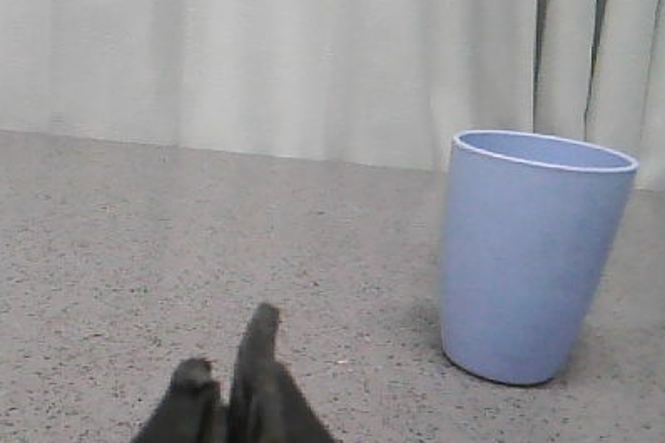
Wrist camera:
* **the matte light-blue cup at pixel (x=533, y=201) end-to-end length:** 12 cm
